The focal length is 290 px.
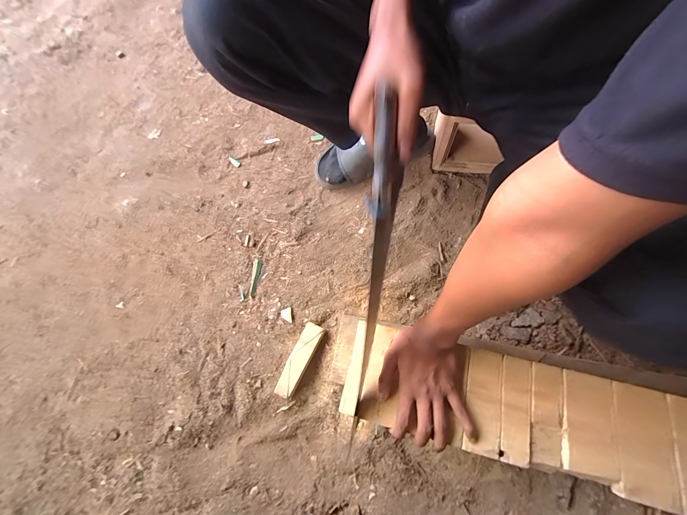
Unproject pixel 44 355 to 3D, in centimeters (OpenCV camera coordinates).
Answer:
(-55.5, 18.2, 54.6)

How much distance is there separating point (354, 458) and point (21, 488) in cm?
53.6

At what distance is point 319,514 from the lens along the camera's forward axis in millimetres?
439

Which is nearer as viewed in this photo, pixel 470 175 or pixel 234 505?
pixel 234 505

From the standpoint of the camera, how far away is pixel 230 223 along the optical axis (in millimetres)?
631

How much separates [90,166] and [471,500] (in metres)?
1.03

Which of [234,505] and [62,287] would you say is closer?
[234,505]

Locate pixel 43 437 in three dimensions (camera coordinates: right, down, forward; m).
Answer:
(-0.507, 0.304, 0.498)

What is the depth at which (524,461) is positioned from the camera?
0.36 m

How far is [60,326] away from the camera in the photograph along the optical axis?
56.6cm

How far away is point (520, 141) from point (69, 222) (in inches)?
34.38

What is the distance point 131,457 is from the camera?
48.1cm

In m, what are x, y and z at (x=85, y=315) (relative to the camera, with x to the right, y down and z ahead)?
(-0.504, 0.114, 0.573)

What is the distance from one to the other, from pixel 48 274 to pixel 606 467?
0.97 meters

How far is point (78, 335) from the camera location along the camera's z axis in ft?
1.84

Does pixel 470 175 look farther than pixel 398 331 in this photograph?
Yes

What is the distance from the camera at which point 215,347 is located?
0.54 metres

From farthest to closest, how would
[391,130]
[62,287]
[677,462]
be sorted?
[62,287] → [677,462] → [391,130]

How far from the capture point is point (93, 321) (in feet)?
1.87

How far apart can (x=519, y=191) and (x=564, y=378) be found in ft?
1.13

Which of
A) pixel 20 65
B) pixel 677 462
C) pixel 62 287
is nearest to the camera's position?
pixel 677 462

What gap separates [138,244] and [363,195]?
0.49 metres

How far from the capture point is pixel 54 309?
0.58 m
